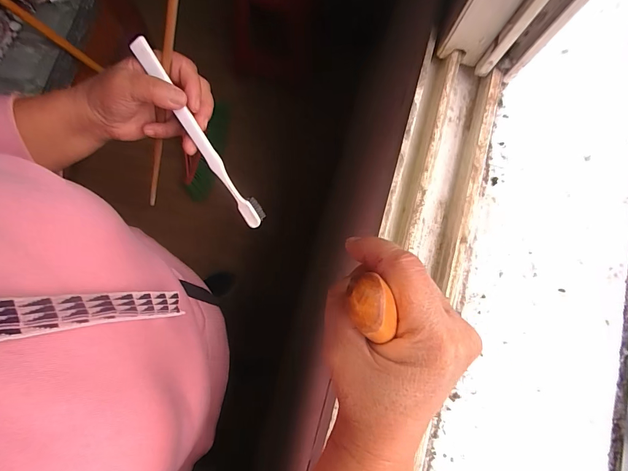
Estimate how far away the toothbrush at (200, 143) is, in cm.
32.0
